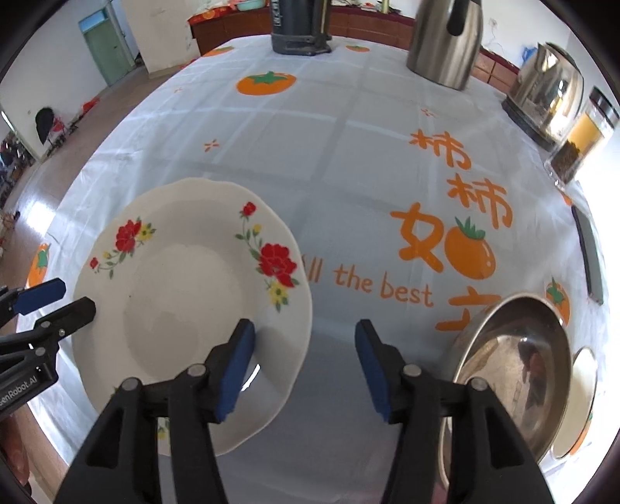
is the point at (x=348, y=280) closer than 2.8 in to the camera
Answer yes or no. No.
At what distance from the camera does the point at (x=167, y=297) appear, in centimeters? Close to 14.5 cm.
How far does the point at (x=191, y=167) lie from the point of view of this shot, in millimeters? Depth: 210 mm.
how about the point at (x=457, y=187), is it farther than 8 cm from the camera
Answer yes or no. Yes.
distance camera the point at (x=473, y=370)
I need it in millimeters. Roughly 100 mm from the viewpoint.
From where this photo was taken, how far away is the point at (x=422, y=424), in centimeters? I'd estimate 5.0 cm.
